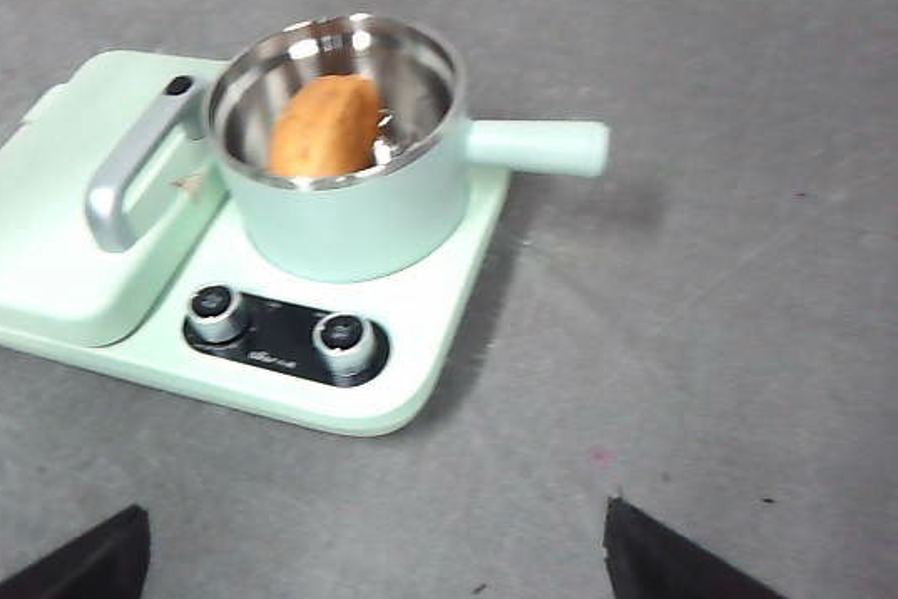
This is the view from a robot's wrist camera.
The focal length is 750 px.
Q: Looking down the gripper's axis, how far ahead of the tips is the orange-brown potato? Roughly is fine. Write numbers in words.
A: thirty-five centimetres
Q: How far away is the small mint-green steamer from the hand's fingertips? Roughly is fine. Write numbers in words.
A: thirty-one centimetres
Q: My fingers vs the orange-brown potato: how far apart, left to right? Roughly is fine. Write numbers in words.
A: left by three centimetres
